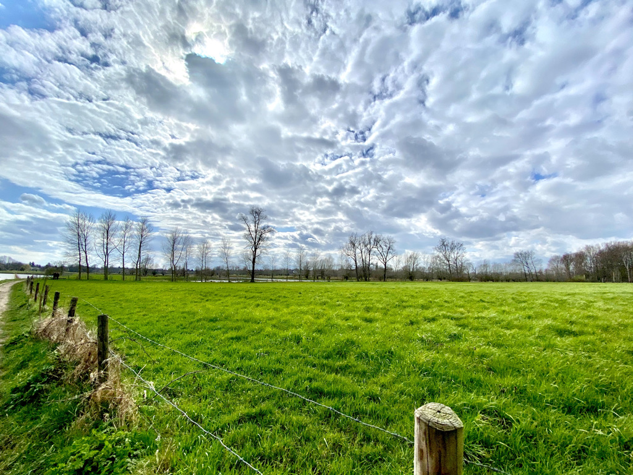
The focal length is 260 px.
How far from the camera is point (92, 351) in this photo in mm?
5516

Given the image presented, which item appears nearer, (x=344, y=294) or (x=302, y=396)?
(x=302, y=396)

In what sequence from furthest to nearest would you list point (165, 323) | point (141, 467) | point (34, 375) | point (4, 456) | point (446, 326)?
point (165, 323), point (446, 326), point (34, 375), point (4, 456), point (141, 467)

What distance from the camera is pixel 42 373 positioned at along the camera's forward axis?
571 centimetres

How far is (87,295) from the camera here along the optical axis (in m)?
24.0

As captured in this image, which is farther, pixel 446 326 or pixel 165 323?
pixel 165 323

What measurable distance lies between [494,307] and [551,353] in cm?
669

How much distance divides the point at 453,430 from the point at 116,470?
12.4ft

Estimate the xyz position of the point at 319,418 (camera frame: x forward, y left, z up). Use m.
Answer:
(4.14, -0.05, -2.89)

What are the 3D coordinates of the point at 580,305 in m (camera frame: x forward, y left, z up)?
(12.09, -12.35, -3.19)

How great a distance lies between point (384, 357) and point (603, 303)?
13.5 m

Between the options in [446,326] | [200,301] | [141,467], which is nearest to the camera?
[141,467]

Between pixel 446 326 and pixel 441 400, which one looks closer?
pixel 441 400

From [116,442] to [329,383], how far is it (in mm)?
3417

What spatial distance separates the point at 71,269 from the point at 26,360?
8046 centimetres

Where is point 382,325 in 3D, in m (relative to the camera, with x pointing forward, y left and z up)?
(9.36, -2.40, -3.19)

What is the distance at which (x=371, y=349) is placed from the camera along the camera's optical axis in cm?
688

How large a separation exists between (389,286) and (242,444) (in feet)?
97.0

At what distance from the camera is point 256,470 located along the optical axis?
2.86 metres

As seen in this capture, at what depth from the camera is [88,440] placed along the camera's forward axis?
3.51 metres

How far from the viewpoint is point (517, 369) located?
555 cm

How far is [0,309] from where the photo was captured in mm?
18031

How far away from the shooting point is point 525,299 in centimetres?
1482
